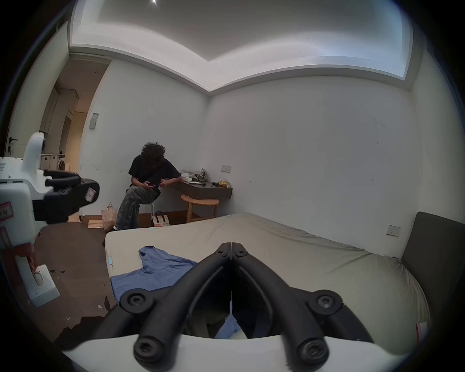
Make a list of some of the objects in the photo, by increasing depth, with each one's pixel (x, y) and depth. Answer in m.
blue shirt: [160, 269]; 0.486 m
wooden stool: [191, 201]; 1.330 m
dark wall-mounted desk: [195, 191]; 1.437 m
white wall socket: [225, 168]; 1.982 m

